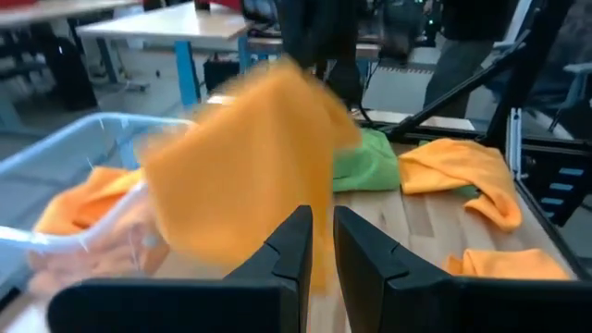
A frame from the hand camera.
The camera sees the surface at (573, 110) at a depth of 2.2m.
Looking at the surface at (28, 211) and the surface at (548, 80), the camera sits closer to the surface at (28, 211).
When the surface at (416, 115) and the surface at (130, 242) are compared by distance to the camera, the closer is the surface at (130, 242).
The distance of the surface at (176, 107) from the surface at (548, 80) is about 3.2m.
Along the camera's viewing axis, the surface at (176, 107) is 3.0m out.
